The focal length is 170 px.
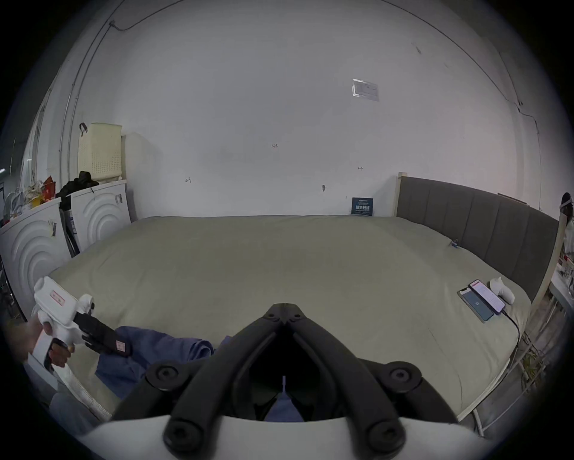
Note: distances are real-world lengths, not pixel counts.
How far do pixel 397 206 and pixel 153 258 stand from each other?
1.469 meters

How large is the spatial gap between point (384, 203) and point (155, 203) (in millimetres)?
1844

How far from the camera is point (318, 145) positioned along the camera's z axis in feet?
3.408

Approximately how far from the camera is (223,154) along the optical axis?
3.376 ft

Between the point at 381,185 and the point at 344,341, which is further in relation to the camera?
the point at 381,185

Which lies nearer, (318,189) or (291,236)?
(291,236)

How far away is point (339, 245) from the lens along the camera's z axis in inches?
25.68

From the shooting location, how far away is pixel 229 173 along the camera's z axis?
1.075 meters

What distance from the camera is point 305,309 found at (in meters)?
0.340

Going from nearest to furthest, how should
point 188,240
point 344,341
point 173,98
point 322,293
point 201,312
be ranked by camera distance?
point 344,341, point 201,312, point 322,293, point 188,240, point 173,98

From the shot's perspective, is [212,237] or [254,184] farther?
[254,184]

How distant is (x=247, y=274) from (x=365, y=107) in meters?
1.313

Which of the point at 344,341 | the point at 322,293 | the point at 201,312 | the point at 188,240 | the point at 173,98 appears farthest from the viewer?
the point at 173,98

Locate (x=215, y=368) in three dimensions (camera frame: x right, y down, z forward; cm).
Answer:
(-2.6, 5.1, 4.5)

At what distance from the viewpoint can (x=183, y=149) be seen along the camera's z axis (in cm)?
99.5

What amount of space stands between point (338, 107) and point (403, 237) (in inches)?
37.05

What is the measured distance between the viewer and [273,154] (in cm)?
105.0

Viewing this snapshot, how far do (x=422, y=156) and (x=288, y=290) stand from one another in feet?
5.039

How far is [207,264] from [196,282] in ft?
0.317

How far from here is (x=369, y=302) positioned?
0.350m

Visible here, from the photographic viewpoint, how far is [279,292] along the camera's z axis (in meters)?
0.395

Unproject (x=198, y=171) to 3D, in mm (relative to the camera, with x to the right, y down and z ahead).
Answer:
(-629, -418, 1057)

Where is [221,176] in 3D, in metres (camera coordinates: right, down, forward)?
(-0.454, -0.370, 1.079)
